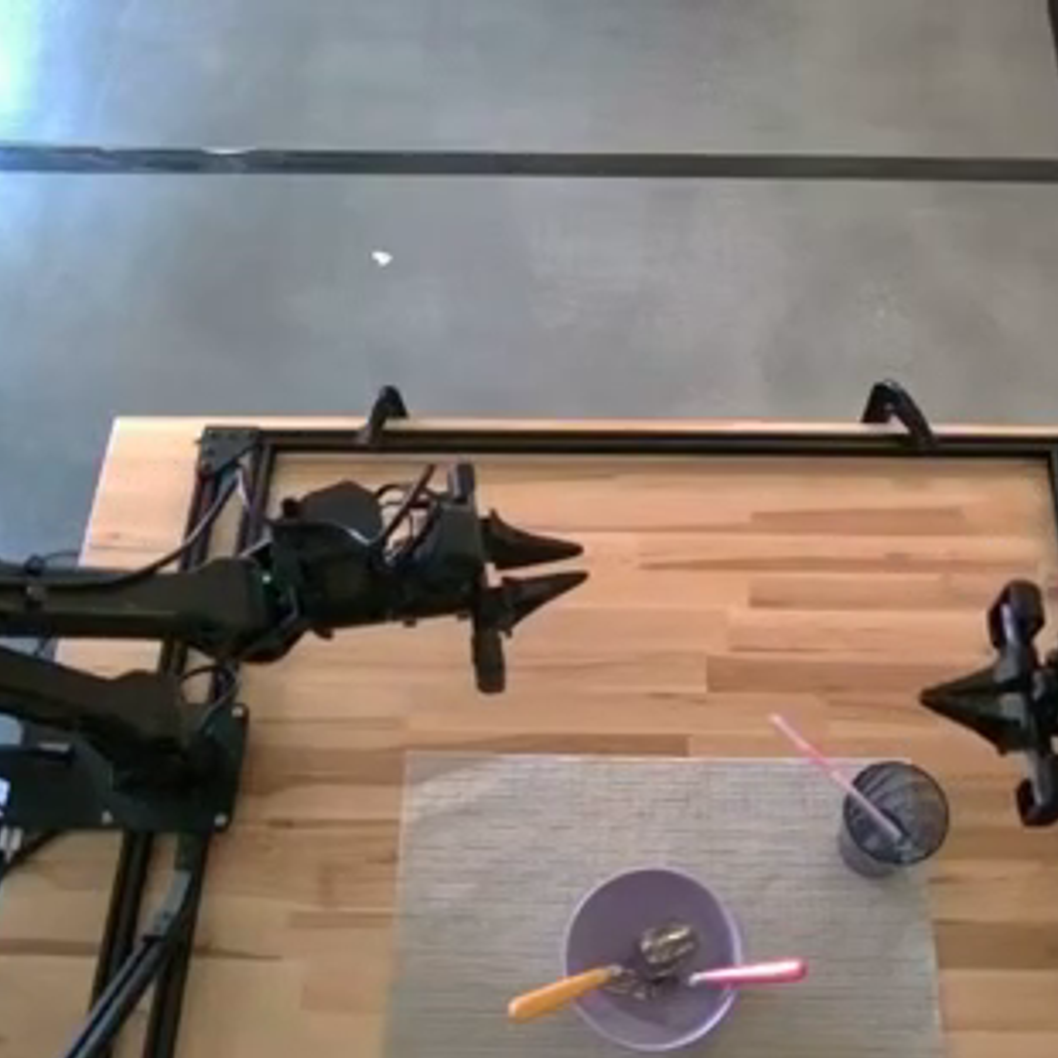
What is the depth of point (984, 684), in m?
0.83
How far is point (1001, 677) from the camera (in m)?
0.83
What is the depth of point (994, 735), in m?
0.85
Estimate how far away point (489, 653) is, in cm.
80.0
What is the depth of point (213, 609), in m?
0.78
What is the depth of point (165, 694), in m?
0.93
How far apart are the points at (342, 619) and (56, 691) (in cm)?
22.8
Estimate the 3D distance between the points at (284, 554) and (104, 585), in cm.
12.2
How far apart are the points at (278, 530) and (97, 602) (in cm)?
12.8
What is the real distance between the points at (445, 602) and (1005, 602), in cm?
44.8
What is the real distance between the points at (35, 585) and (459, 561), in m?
0.28
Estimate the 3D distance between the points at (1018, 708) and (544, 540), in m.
0.39
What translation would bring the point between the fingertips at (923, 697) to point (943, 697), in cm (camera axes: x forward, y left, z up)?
-0.8, -1.4, 0.1
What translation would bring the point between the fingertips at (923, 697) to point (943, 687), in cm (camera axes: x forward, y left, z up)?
-0.4, -1.5, 0.8
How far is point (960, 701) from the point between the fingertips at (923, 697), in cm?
2.8
